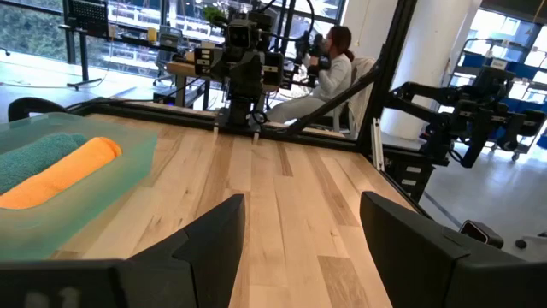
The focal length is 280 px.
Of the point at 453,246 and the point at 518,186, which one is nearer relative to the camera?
the point at 453,246

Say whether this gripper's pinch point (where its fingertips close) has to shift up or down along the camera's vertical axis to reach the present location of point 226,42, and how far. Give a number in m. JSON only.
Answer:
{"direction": "up", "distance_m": 0.255}

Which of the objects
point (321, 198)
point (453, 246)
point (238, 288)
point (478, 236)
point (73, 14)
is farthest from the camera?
point (73, 14)

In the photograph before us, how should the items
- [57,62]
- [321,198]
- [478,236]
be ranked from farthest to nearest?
[57,62], [321,198], [478,236]

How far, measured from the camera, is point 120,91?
3.14 meters

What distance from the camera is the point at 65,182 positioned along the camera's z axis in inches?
13.00

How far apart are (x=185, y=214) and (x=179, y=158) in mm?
186

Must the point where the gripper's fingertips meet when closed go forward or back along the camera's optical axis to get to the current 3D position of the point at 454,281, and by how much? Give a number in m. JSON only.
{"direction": "back", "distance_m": 0.052}

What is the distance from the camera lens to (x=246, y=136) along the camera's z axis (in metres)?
0.74

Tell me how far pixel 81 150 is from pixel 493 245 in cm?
59.9

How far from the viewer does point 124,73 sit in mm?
3562

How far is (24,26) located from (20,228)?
15.305 ft

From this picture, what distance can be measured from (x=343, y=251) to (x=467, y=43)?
4519 mm

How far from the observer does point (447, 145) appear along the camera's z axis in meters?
0.89

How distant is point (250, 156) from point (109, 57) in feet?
12.31

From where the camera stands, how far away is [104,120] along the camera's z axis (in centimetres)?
64.8

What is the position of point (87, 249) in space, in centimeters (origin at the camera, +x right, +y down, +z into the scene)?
(-20.0, 9.8, 29.1)

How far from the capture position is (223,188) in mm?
468

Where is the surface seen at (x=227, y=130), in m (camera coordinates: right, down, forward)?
(-0.127, -0.070, 0.732)

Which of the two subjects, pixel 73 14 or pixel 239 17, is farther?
pixel 73 14

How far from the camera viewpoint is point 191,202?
1.349ft

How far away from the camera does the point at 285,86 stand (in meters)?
0.64

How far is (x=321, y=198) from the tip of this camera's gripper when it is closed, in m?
0.40

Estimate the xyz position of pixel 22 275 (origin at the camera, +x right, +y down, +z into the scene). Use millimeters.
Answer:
(-33, 15, 35)

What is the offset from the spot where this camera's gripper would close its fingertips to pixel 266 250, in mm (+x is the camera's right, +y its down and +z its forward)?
(-22, 98, 239)

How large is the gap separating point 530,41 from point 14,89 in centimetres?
616.2

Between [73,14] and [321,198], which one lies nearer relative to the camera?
[321,198]
